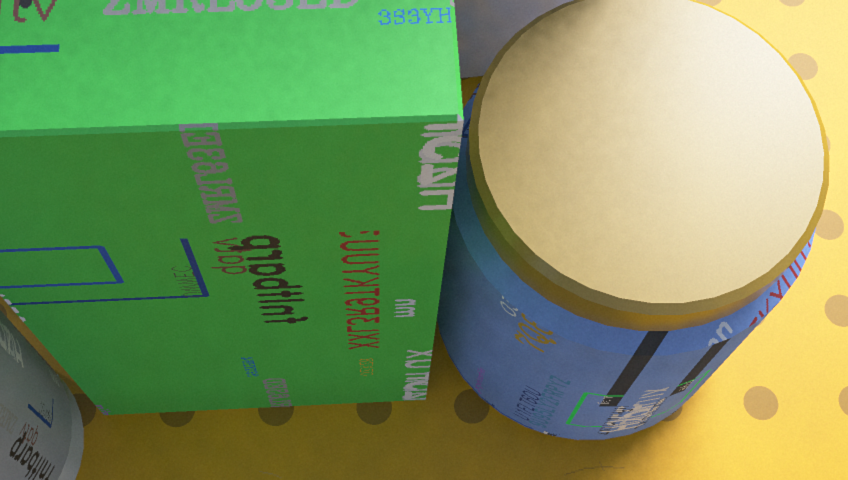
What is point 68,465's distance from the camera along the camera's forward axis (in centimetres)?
33.7

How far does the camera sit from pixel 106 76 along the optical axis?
0.639 ft

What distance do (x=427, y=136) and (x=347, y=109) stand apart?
0.014m

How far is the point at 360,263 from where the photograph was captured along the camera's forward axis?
25.1 centimetres

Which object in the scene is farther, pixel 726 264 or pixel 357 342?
pixel 357 342

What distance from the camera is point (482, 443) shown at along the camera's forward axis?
0.354 m

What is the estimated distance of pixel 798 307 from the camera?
0.374 metres

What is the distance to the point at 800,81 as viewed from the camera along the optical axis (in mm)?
277

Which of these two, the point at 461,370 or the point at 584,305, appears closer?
the point at 584,305

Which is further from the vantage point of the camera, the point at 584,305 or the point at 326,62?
the point at 584,305

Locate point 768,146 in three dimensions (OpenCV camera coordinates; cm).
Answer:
(7.7, -2.1, 27.0)

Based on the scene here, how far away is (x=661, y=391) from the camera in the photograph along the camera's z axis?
0.305 meters

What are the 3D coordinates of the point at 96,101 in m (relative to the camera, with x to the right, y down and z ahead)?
(-0.052, -0.022, 0.193)

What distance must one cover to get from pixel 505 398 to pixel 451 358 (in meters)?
0.026

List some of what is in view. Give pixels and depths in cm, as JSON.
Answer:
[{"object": "jar", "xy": [625, 211], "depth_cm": 26.3}]

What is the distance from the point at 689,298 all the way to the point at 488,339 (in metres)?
0.067

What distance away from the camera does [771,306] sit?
0.277 m

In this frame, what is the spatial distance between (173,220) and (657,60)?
12.0cm
